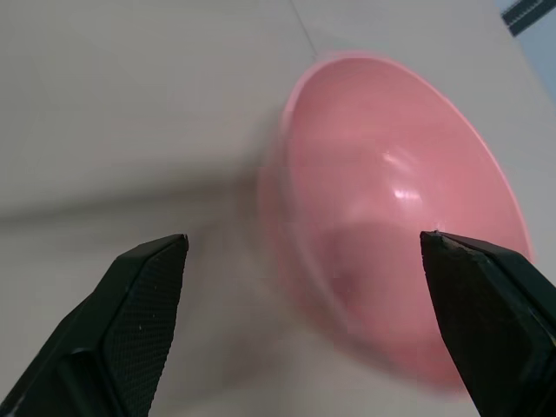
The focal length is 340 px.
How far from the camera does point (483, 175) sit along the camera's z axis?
0.721 feet

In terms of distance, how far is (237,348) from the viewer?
128 mm

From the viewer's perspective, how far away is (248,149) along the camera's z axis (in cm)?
17.0

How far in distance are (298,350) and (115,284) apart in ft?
0.308

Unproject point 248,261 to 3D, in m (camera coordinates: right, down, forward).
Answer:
(-0.010, 0.023, 0.146)

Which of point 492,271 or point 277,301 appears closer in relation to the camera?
point 492,271

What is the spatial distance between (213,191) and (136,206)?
0.109ft

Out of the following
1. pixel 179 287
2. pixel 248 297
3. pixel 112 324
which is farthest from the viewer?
pixel 248 297

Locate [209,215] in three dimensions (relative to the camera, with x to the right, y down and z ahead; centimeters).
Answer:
(-2.7, 0.3, 14.6)

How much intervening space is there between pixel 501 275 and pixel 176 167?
0.123 metres

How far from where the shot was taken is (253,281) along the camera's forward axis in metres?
0.143

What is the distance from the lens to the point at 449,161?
215 millimetres

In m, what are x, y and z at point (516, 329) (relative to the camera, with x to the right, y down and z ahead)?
(0.043, 0.022, 0.060)

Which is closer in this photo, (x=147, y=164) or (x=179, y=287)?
(x=179, y=287)

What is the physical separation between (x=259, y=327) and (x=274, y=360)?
14 millimetres

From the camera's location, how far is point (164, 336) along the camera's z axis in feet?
0.267

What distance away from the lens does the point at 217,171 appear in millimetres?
157

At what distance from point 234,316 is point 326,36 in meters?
0.200

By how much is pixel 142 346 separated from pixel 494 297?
0.071 m

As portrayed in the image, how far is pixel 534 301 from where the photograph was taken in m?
0.061

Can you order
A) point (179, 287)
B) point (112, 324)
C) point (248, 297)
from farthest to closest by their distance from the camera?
point (248, 297), point (179, 287), point (112, 324)

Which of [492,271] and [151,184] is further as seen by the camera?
[151,184]

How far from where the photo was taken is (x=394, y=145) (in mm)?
206
